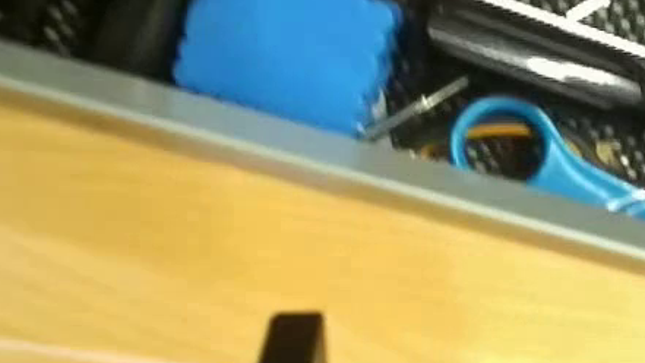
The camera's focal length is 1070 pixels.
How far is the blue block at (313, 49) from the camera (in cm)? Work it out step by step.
Actual size ≈ 6.9 cm
Edge pixels: (187, 14), (388, 71)
Size in pixels = √((388 - 187)² + (71 - 14)²) = 209 px
Distance from the camera = focal length × actual size / size in pixels = 1070 × 6.9 / 209 = 35.3 cm
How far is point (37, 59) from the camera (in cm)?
34.4
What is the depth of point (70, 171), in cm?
33.2
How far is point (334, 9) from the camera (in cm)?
36.1
